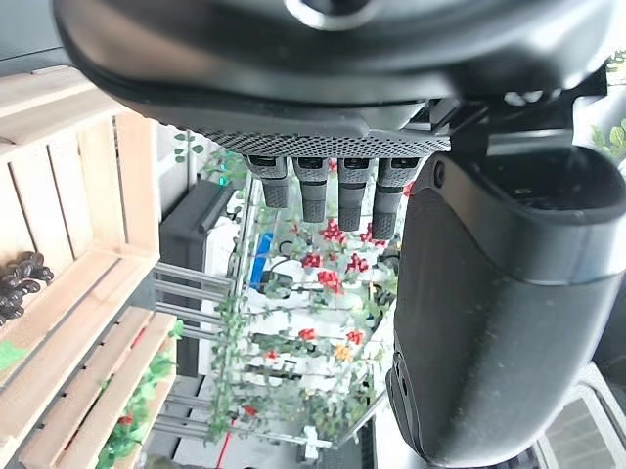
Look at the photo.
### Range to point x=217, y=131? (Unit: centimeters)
6.7 cm.

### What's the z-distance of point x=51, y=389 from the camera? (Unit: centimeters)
41.8 cm.

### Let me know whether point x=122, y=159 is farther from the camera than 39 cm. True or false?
True.

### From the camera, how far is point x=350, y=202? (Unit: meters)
0.181 m.

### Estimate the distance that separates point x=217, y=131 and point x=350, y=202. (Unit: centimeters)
12.1 cm.

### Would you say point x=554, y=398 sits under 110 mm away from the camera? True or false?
True.

